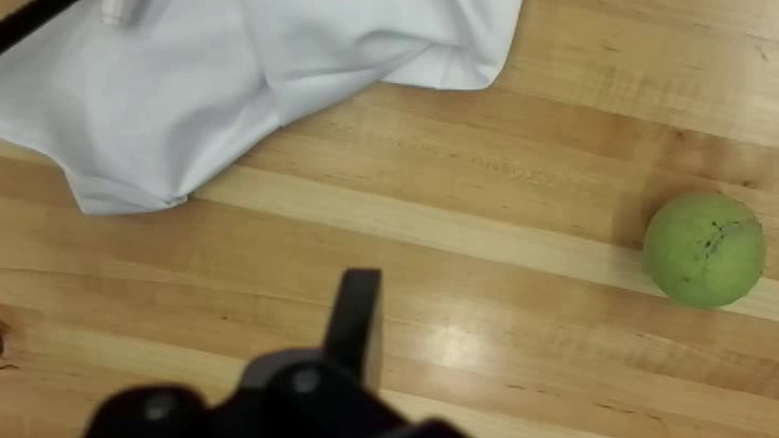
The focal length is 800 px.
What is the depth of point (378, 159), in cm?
47.2
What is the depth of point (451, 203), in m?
0.48
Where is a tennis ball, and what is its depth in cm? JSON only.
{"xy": [703, 241], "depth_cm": 42.2}
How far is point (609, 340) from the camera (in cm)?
50.6
